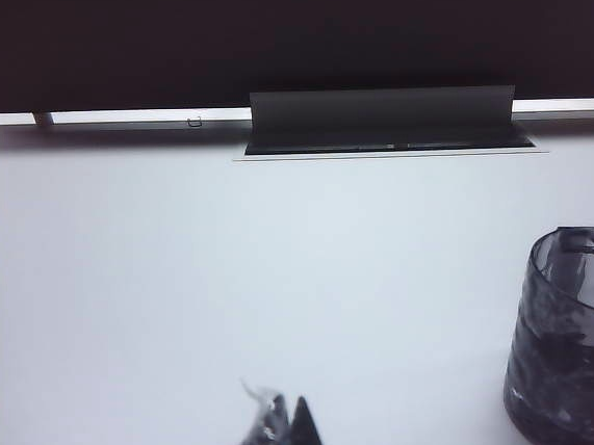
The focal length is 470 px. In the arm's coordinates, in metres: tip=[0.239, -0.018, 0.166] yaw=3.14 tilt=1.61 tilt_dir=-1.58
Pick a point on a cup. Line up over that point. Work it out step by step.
Cup: at (583, 345)
Spot straight below the gripper: below the image
Offset right in the image ≈ 0.113 m
Offset up in the image ≈ 0.093 m
Image right, in the arm's axes = (cos(yaw), sin(yaw)) = (cos(3.14), sin(3.14)) = (-1.000, 0.002)
Image up, in the arm's axes = (-sin(yaw), cos(yaw)) = (-0.002, -1.000)
Move = offset right × image right + offset up × image up = 0.113 × (-1.000, 0.002) + 0.093 × (-0.002, -1.000) = (-0.113, -0.093) m
New position = tip + move = (0.239, -0.018) + (-0.113, -0.093) = (0.126, -0.111) m
Length of the move = √((-0.113)² + (-0.093)²) = 0.146 m
Already lined up (within 0.02 m)? 0.146 ≥ 0.02, so no
